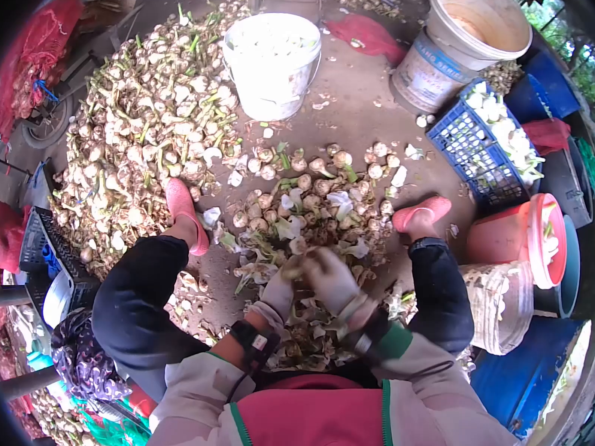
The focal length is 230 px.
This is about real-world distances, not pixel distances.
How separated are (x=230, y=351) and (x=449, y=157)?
0.96 meters

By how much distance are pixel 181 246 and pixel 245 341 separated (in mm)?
268

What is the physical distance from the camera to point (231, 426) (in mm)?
160

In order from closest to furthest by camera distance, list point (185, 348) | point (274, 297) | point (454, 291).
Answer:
point (185, 348)
point (274, 297)
point (454, 291)

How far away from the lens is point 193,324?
0.59 m

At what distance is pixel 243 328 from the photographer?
34.3cm

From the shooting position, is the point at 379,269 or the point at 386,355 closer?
the point at 386,355

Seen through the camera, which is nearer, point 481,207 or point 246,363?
point 246,363

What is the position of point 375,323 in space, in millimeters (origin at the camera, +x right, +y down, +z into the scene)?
(127, 164, 337)

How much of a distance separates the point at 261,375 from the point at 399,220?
1.879 ft

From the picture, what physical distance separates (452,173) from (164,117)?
3.544 ft

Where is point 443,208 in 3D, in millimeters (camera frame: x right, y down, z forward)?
(484, -53, 655)

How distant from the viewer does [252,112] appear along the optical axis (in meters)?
0.74

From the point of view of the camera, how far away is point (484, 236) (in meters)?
0.63

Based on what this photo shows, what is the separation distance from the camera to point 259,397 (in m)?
0.22

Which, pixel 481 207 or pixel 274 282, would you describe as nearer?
pixel 274 282

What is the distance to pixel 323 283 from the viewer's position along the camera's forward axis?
0.38 metres

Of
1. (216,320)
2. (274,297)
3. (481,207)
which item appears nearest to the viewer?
(274,297)

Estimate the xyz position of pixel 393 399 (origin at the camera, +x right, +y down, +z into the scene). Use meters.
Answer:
(0.106, 0.202, 0.188)

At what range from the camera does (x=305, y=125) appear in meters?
0.75

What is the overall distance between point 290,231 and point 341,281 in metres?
0.26

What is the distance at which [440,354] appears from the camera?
272mm

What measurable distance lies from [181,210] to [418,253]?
2.134 feet
